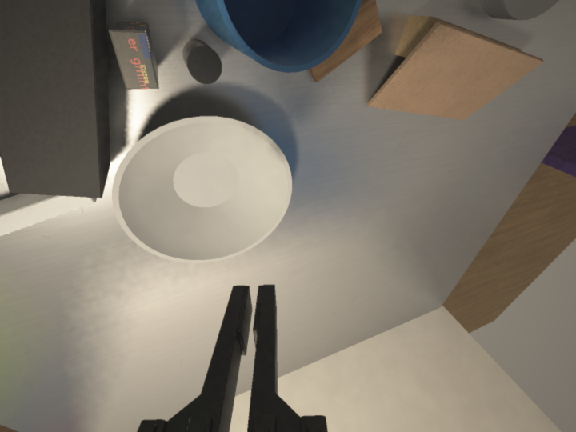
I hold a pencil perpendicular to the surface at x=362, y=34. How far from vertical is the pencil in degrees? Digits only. 0
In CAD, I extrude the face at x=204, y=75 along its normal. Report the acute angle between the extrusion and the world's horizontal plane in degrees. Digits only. 90
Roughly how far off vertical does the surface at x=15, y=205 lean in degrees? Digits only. 0
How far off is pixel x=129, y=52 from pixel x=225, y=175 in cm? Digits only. 13.1
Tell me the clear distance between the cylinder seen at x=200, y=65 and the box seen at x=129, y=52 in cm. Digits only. 1.8
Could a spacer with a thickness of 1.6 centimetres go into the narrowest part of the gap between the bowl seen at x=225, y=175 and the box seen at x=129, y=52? Yes
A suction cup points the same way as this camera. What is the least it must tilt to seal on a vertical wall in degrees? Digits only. 46
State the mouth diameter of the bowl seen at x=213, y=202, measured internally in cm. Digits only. 13.6
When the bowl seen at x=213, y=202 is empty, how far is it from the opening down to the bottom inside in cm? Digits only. 3.6
